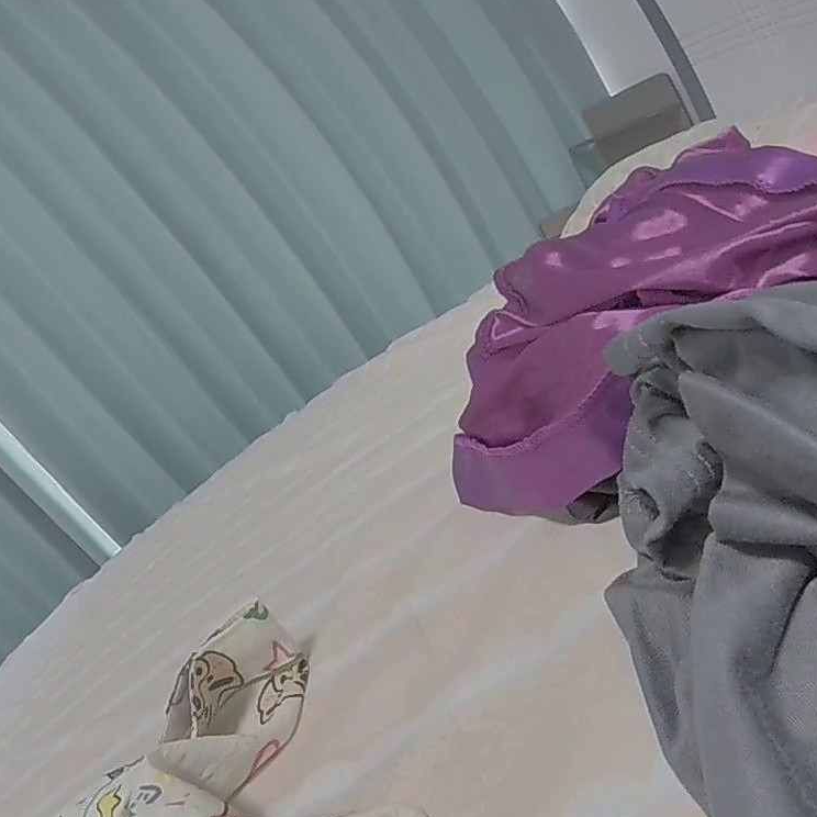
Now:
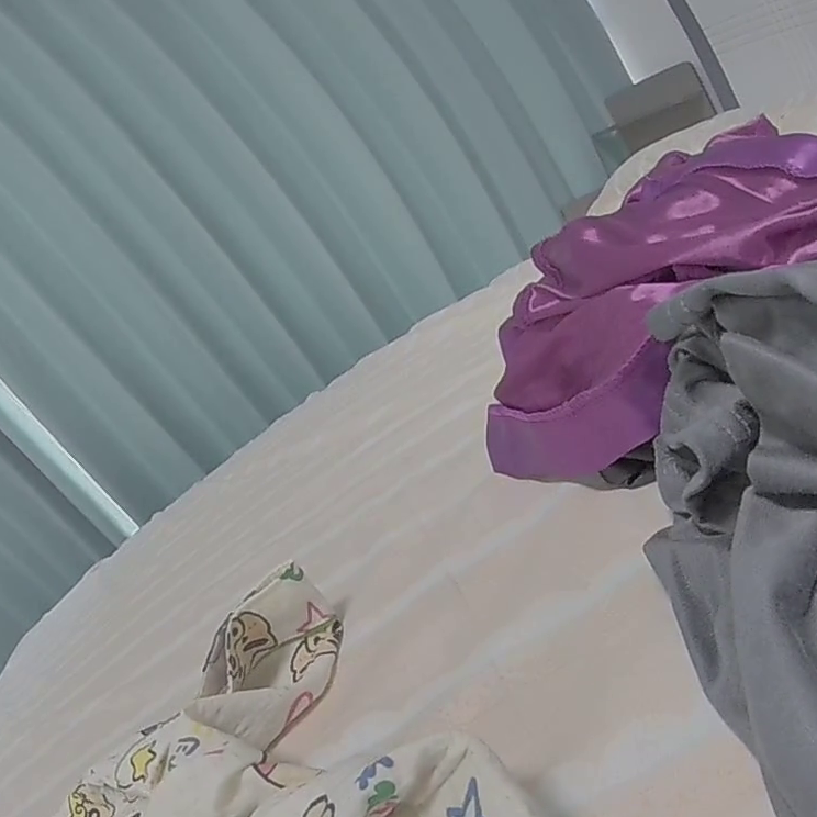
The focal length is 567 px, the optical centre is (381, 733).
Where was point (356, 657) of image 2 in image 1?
[320, 700]
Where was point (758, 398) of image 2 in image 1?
[719, 441]
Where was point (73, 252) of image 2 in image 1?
[52, 273]
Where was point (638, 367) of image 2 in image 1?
[601, 399]
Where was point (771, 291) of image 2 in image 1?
[734, 324]
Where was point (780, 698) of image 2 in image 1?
[736, 775]
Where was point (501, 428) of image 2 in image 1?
[465, 460]
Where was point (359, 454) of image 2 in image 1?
[332, 480]
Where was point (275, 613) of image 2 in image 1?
[240, 652]
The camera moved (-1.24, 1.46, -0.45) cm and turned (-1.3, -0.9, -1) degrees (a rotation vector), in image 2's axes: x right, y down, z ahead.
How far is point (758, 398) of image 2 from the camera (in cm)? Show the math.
Same point in image 1: (719, 441)
Lens distortion: too large to triangulate
Depth ≈ 11.4 cm
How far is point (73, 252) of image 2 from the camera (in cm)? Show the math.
Same point in image 1: (52, 273)
Lens distortion: too large to triangulate
Depth ≈ 93.9 cm
